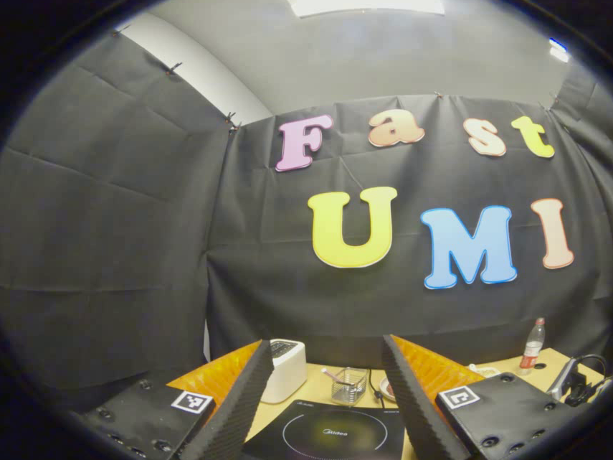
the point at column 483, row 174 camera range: 73.1 cm
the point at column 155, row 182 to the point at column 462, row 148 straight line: 140.0 cm
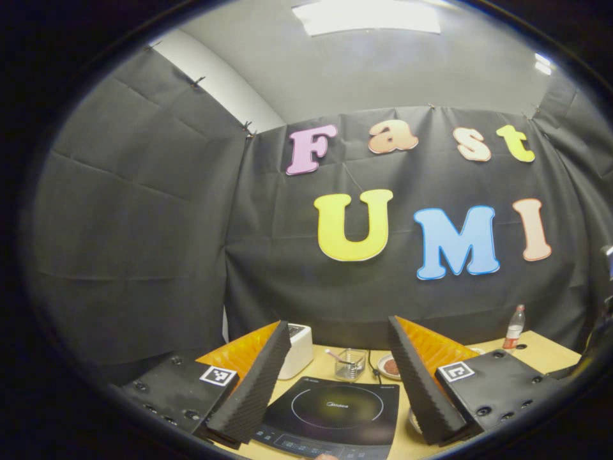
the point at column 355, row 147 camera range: 102.3 cm
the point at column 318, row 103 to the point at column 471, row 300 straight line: 314.1 cm
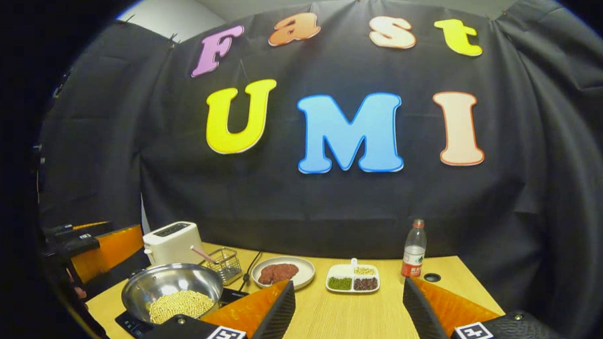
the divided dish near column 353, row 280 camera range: 53.0 cm
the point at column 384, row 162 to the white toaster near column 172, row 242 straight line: 77.2 cm
